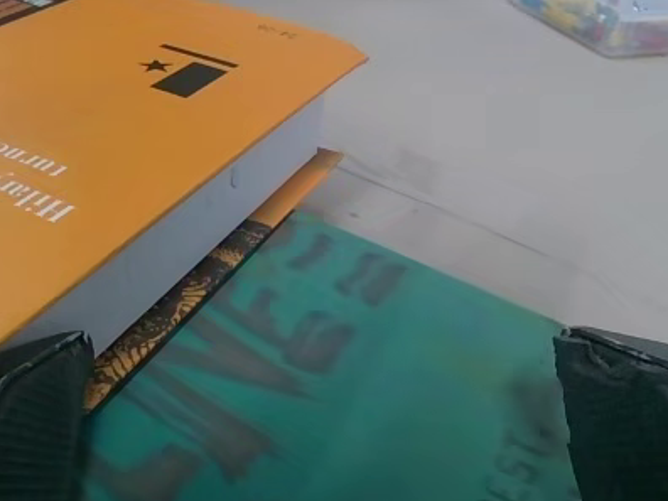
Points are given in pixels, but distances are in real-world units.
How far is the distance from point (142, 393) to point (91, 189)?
3.5cm

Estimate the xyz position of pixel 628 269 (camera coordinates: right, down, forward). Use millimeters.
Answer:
(80, 5, 192)

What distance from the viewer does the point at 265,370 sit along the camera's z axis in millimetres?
115

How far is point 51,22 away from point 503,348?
134 mm

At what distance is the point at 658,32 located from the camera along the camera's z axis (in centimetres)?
34.4

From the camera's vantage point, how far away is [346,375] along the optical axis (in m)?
0.117

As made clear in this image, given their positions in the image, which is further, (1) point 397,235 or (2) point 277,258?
(1) point 397,235

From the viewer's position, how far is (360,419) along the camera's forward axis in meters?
0.110

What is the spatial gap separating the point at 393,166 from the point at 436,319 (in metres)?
0.096

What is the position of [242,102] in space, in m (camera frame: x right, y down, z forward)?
(-0.019, -0.031, 0.140)

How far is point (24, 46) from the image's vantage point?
5.93 inches

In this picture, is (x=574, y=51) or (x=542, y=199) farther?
(x=574, y=51)

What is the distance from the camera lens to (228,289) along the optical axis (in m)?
0.130

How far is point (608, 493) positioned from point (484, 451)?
2.6cm

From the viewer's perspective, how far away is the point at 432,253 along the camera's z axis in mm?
184

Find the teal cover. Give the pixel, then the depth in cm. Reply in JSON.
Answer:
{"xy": [405, 437], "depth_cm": 10.8}

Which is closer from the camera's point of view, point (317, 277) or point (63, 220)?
point (63, 220)

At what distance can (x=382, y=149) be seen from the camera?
0.744 ft
